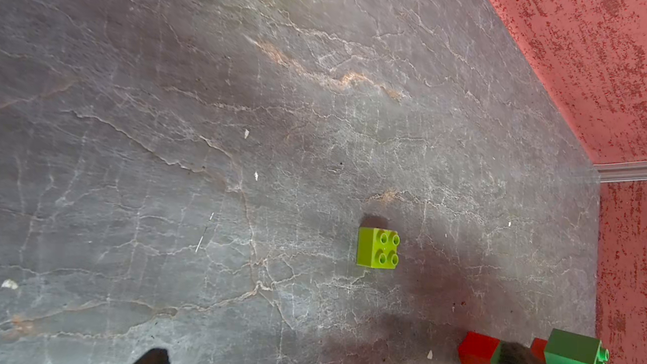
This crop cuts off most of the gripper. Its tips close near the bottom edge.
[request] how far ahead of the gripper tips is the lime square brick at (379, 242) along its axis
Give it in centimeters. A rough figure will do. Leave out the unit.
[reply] 17
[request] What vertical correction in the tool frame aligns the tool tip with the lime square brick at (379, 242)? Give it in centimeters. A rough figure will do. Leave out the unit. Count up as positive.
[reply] -9
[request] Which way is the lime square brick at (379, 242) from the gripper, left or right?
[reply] right
